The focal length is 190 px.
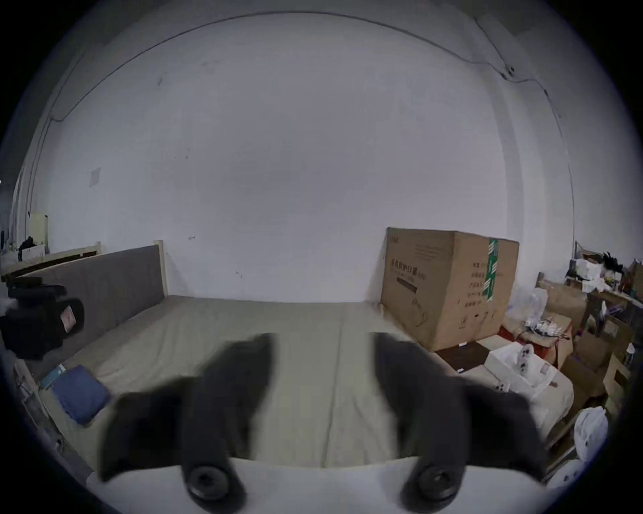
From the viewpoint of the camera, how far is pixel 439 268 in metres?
0.66

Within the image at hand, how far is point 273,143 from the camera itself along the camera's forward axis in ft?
3.28

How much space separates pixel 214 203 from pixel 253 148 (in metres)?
0.41

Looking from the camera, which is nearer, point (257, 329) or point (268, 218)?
point (257, 329)

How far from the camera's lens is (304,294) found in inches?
46.38

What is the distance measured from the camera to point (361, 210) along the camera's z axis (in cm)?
113.0

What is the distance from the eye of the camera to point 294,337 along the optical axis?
0.76 m

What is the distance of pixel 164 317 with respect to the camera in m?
0.75

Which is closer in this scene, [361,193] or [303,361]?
[303,361]

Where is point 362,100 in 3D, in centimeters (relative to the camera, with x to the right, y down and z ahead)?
(27.9, -106.4, 98.7)

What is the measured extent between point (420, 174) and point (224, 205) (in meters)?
1.30

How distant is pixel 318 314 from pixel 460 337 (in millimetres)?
733

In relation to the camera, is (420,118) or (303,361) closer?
(303,361)

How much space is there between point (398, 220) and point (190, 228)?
1.35 m

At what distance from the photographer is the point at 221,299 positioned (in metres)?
1.10

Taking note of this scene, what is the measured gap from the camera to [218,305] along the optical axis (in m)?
1.01

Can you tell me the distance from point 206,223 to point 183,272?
0.38 m

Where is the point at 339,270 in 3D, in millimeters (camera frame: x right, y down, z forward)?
(110, 79, 1178)

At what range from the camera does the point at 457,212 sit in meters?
1.20

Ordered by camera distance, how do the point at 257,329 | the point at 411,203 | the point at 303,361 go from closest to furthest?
1. the point at 303,361
2. the point at 257,329
3. the point at 411,203

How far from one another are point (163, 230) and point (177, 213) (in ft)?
0.56

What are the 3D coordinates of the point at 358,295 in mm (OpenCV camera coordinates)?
(241, 248, 1219)

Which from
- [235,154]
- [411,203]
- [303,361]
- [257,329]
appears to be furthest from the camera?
[411,203]
